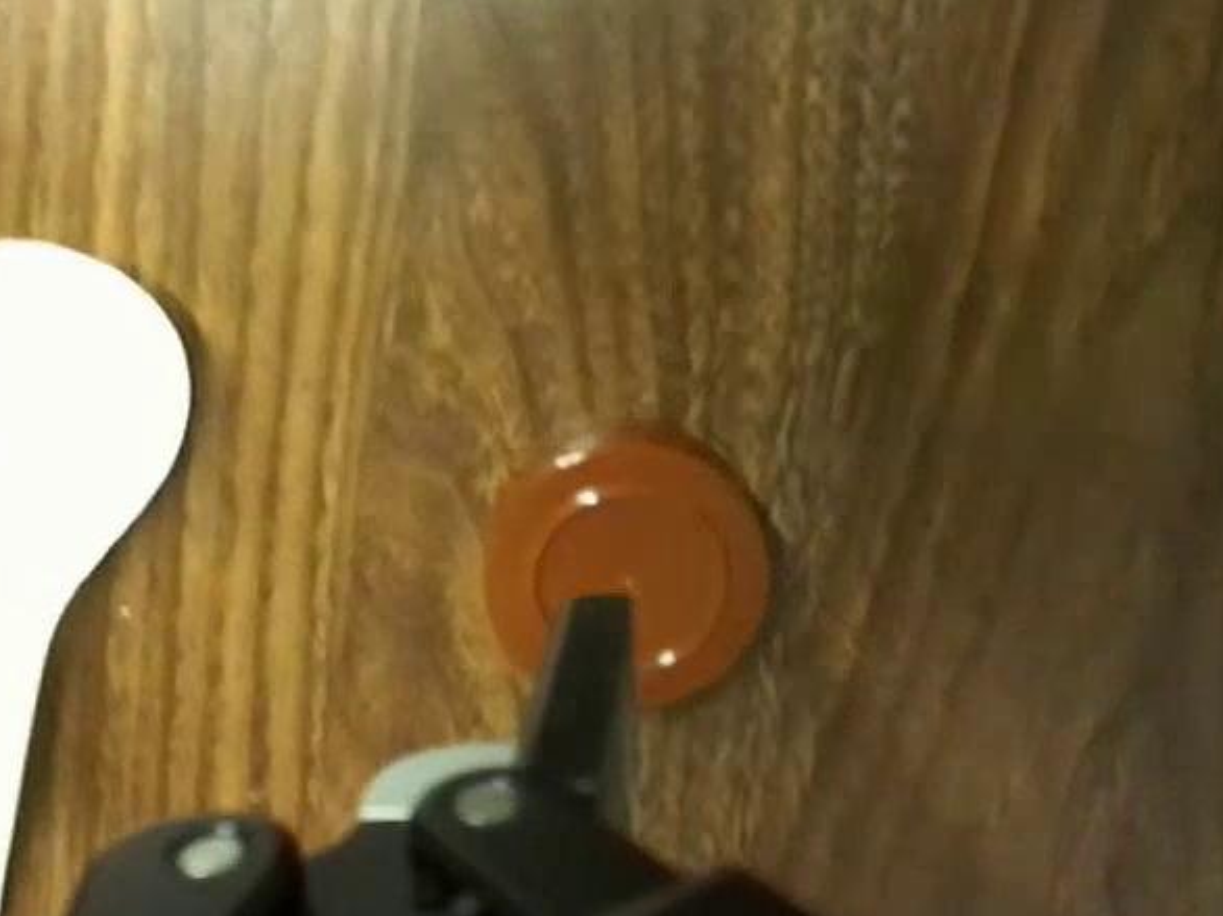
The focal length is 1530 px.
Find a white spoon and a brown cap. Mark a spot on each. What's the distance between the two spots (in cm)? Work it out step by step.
White spoon: at (42, 339), depth ≈ 21.6 cm
Brown cap: at (627, 520), depth ≈ 23.4 cm
Gap across the image ≈ 8.5 cm
Depth gap = 23.4 - 21.6 = 1.8 cm
Straight-line distance = √(gap across the image² + depth gap²) = √(8.5² + 1.8²) = 8.7 cm
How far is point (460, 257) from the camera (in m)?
0.228
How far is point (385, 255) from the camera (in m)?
0.227
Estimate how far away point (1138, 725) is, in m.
0.271
